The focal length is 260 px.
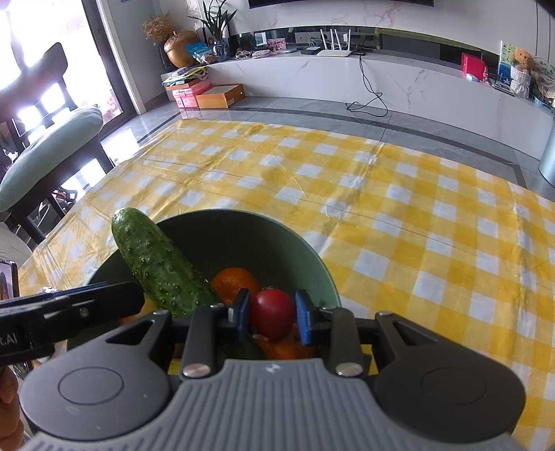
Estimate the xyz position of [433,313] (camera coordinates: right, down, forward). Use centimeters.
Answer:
(14.1, 7.0, 19.2)

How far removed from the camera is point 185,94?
178.6 cm

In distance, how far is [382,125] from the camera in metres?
1.207

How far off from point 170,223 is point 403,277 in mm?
215

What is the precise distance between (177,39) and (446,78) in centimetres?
199.0

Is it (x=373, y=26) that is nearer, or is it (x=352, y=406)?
(x=352, y=406)

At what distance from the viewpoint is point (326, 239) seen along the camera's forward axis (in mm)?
268

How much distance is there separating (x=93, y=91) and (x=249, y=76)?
5.237 feet

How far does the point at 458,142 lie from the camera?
3.403 feet

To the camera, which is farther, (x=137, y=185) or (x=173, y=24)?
(x=173, y=24)

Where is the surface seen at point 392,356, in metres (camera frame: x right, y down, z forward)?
(0.033, 0.034, 0.061)

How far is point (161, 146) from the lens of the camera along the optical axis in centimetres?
50.0

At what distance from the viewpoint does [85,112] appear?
0.595 meters

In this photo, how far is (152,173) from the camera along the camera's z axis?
1.400 feet

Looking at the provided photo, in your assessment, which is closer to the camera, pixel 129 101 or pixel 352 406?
pixel 352 406

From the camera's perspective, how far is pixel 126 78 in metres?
1.866

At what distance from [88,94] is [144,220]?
2.655 metres

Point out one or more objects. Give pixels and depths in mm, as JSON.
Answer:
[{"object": "red tomato", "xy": [272, 313], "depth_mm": 135}, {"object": "yellow-check table", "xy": [398, 215], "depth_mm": 271}]
